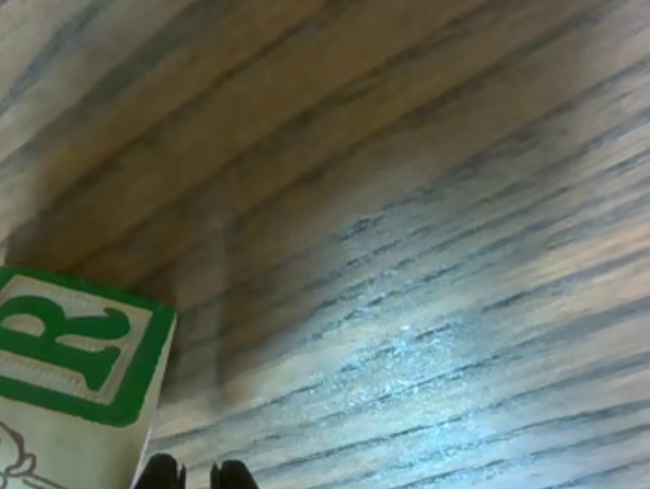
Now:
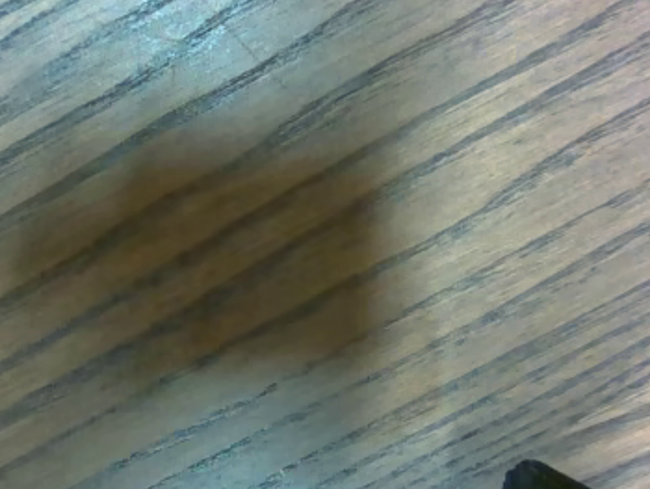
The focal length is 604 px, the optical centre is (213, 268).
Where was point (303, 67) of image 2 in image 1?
out of view
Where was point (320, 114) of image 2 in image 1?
out of view
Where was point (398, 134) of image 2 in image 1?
out of view
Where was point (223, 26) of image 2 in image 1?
out of view
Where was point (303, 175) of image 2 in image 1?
out of view
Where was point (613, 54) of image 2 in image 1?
out of view
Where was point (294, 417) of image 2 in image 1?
[581, 22]
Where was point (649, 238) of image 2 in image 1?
out of view
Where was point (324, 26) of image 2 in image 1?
out of view
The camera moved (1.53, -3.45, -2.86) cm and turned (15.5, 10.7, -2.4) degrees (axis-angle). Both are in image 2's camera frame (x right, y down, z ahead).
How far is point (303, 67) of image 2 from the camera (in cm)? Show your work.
Match in image 1: out of view, so can't triangulate
Depth by eye ~ 10.1 cm
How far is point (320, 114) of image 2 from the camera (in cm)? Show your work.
Match in image 1: out of view, so can't triangulate
Depth by eye ~ 10.2 cm
